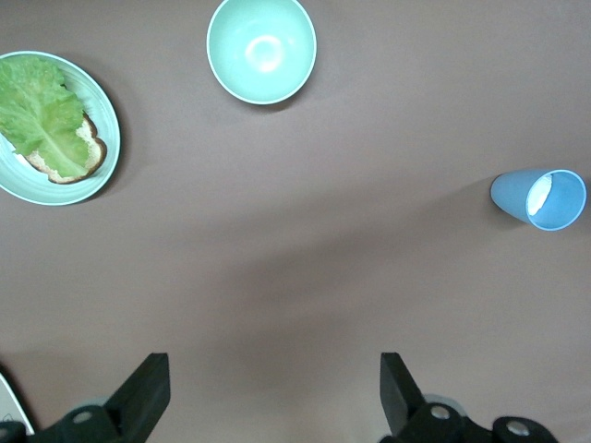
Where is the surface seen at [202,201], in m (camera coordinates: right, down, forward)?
(-0.141, -0.035, 0.529)

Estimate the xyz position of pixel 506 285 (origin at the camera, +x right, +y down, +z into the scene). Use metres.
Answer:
(0.341, 0.099, 0.583)

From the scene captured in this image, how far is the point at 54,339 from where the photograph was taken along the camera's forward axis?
0.571 metres

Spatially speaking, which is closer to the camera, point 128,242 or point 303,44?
point 303,44

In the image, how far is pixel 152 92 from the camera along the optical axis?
49.1 cm

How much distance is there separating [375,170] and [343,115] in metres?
0.092

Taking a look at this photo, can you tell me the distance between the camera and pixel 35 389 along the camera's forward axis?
59.0 centimetres

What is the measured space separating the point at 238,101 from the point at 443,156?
30.8cm

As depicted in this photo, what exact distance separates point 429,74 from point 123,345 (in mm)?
628

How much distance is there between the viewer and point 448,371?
61.6 cm

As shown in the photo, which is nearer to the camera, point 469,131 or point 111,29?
point 111,29

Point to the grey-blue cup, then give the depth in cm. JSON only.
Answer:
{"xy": [540, 198], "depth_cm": 52.2}

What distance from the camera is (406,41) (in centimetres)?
48.9

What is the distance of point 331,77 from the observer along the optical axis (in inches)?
19.53

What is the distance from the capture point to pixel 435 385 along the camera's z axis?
2.039 ft

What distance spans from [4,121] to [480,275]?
2.367ft

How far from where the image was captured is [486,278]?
0.578 metres

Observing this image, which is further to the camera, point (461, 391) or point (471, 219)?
point (461, 391)
